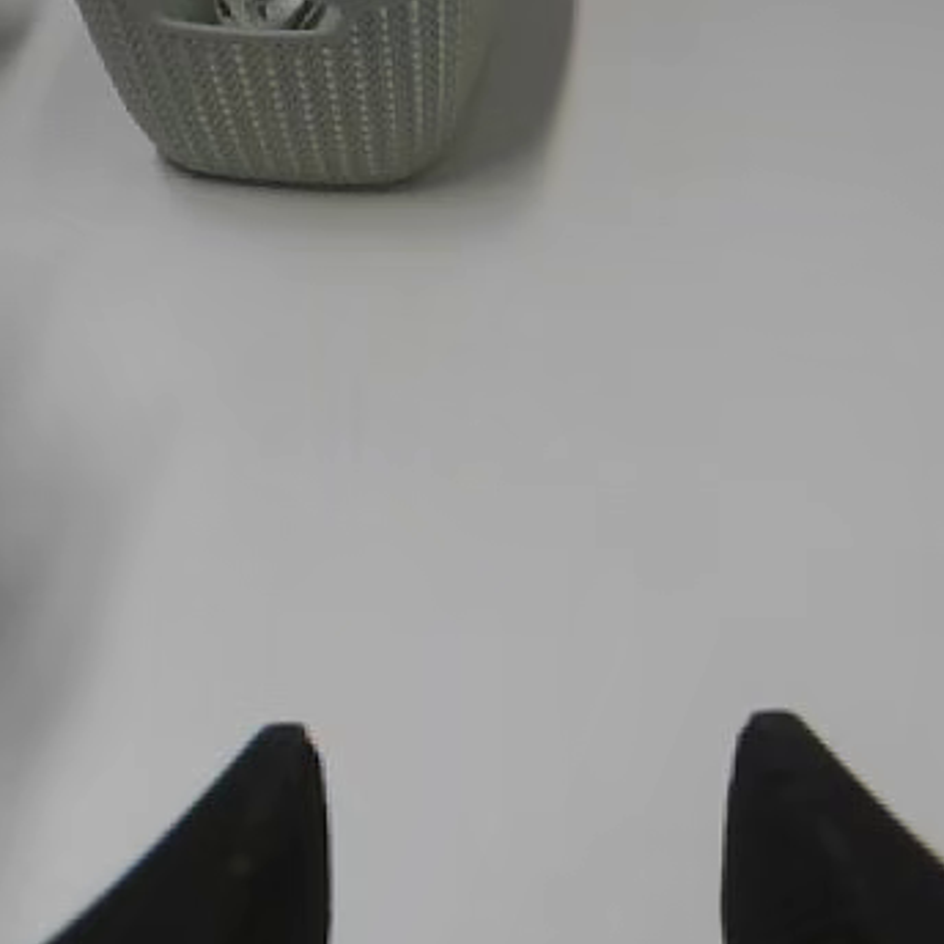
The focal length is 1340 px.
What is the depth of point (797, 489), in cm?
42.9
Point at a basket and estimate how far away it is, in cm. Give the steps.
Position in the image: (352, 100)
Edge pixels: (105, 60), (481, 60)
Size in the image = 481 - 105 = 376 px
Actual size ≈ 13.8 cm
Depth = focal length · actual size / size in the image = 1340 · 13.8 / 376 = 49.2 cm
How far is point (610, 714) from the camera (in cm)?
37.9
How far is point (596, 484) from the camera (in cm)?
43.1
